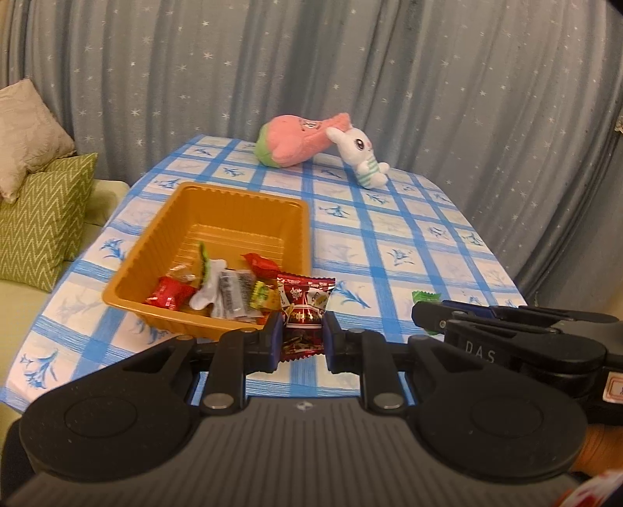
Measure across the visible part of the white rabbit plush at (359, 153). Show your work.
Actual span: about 16.3 cm
Edges: (344, 131), (382, 187)
Apparent span = sqrt((382 - 344)^2 + (187 - 131)^2) = 68 px
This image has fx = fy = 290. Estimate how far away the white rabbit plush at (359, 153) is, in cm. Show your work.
Depth = focal length * actual span / apparent span = 290 * 16.3 / 68 = 69.5 cm
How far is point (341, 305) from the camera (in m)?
0.39
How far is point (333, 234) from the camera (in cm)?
52.7
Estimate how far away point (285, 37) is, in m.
0.72
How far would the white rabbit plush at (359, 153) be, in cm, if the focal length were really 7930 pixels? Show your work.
Depth = focal length * actual span / apparent span = 7930 * 16.3 / 68 = 1900.9 cm
